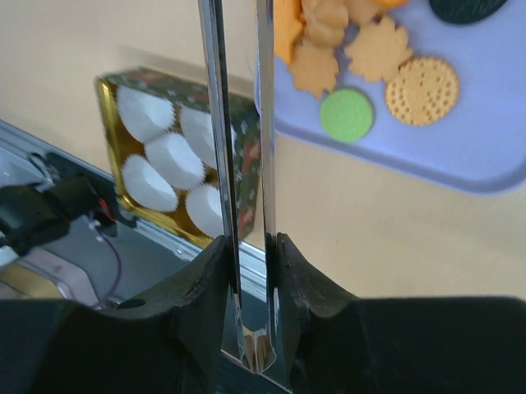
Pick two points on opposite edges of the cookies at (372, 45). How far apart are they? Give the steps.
Actual size ~ 3.5 cm
Edge pixels: (358, 34), (399, 66)
Size in pixels = sqrt((399 - 358)**2 + (66 - 34)**2) = 52 px
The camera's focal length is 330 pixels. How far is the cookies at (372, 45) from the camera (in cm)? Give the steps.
Depth = focal length * actual size / size in pixels = 330 * 3.5 / 52 = 22.2 cm
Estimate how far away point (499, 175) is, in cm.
22.7
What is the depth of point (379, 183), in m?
0.281
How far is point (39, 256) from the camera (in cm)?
72.9
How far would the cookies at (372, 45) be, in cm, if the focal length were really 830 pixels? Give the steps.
Depth = focal length * actual size / size in pixels = 830 * 3.5 / 52 = 55.9 cm
